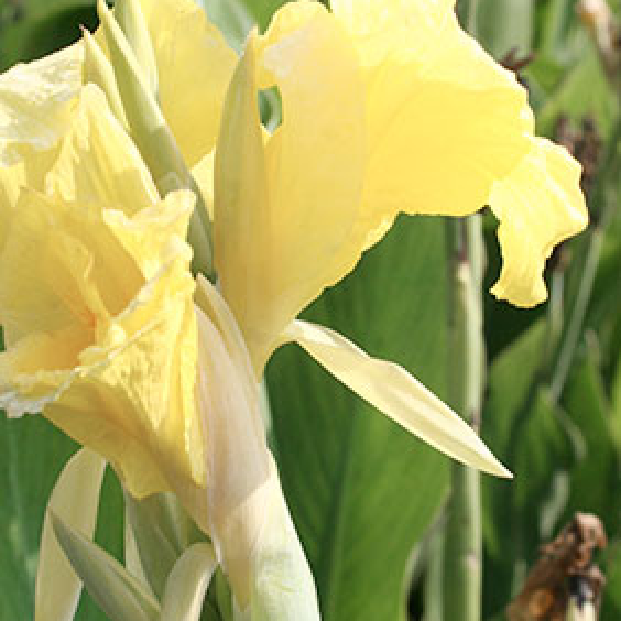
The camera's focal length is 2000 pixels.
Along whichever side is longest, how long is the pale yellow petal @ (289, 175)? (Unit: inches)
I'd put the pale yellow petal @ (289, 175) at 2.9 in.
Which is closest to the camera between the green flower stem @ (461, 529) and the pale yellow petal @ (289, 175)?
The nearer one is the pale yellow petal.
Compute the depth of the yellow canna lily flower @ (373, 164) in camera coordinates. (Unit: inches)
I'd say 16.1 in.
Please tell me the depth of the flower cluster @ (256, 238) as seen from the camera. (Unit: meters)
About 0.399 m.
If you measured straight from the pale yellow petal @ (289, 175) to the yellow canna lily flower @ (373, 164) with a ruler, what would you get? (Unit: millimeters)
About 19 mm, straight-line.
